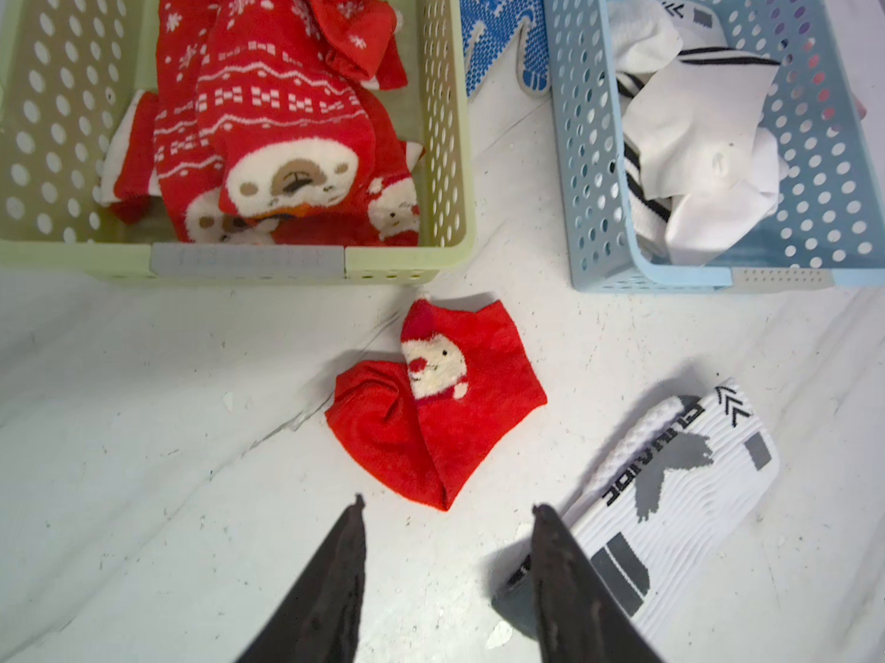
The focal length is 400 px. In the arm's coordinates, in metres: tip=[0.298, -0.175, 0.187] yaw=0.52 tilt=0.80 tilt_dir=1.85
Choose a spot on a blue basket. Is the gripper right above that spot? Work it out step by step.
Blue basket: pixel (822, 245)
Where the gripper would land: (398, 474)
Offset right in the picture ≈ 0.322 m
Offset up in the picture ≈ 0.149 m
Picture right, in the arm's axes = (cos(yaw), sin(yaw)) = (cos(0.52), sin(0.52)) = (0.868, 0.497)
Picture up, in the arm's axes = (-sin(yaw), cos(yaw)) = (-0.497, 0.868)
Move = offset right · picture right + offset up · picture up = 0.322 · (0.868, 0.497) + 0.149 · (-0.497, 0.868) = (0.205, 0.289) m
New position = tip + move = (0.298, -0.175) + (0.205, 0.289) = (0.503, 0.114) m
Length of the move = √(0.205² + 0.289²) = 0.354 m
Lined up (within 0.02 m)? 0.354 ≥ 0.02, so no
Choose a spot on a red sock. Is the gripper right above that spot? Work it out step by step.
Red sock: pixel (473, 382)
Where the gripper would land: (398, 474)
Offset right in the picture ≈ 0.047 m
Offset up in the picture ≈ 0.049 m
Picture right, in the arm's axes = (cos(yaw), sin(yaw)) = (cos(0.52), sin(0.52)) = (0.868, 0.497)
Picture up, in the arm's axes = (-sin(yaw), cos(yaw)) = (-0.497, 0.868)
Move = offset right · picture right + offset up · picture up = 0.047 · (0.868, 0.497) + 0.049 · (-0.497, 0.868) = (0.016, 0.066) m
New position = tip + move = (0.298, -0.175) + (0.016, 0.066) = (0.314, -0.109) m
Length of the move = √(0.016² + 0.066²) = 0.068 m
Lined up (within 0.02 m)? 0.068 ≥ 0.02, so no
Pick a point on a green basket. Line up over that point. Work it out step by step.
Green basket: pixel (81, 18)
Where the gripper would land: (398, 474)
Offset right in the picture ≈ -0.179 m
Offset up in the picture ≈ 0.220 m
Picture right, in the arm's axes = (cos(yaw), sin(yaw)) = (cos(0.52), sin(0.52)) = (0.868, 0.497)
Picture up, in the arm's axes = (-sin(yaw), cos(yaw)) = (-0.497, 0.868)
Move = offset right · picture right + offset up · picture up = -0.179 · (0.868, 0.497) + 0.220 · (-0.497, 0.868) = (-0.265, 0.102) m
New position = tip + move = (0.298, -0.175) + (-0.265, 0.102) = (0.033, -0.073) m
Length of the move = √((-0.265)² + 0.102²) = 0.284 m
Lined up before the move (within 0.02 m)? 0.284 ≥ 0.02, so no
